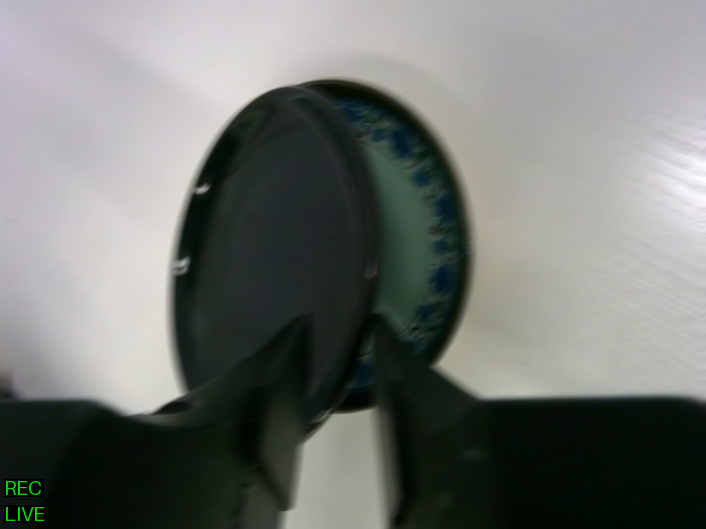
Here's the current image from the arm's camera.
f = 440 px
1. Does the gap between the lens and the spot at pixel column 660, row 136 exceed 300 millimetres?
no
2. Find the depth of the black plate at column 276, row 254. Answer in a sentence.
The z-distance from the camera to the black plate at column 276, row 254 is 179 millimetres.
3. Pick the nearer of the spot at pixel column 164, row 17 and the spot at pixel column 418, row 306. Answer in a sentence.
Of the spot at pixel column 164, row 17 and the spot at pixel column 418, row 306, the camera is closer to the spot at pixel column 418, row 306.
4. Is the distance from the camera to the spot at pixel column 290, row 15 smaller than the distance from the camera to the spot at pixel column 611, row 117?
no
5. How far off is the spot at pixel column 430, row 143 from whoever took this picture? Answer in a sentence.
Seen from the camera, the spot at pixel column 430, row 143 lies at a depth of 165 millimetres.
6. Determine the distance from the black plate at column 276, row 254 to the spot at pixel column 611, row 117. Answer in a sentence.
The straight-line distance between the black plate at column 276, row 254 and the spot at pixel column 611, row 117 is 139 millimetres.
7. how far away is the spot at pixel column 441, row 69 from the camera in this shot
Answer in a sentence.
From where the picture was taken, the spot at pixel column 441, row 69 is about 191 millimetres away.
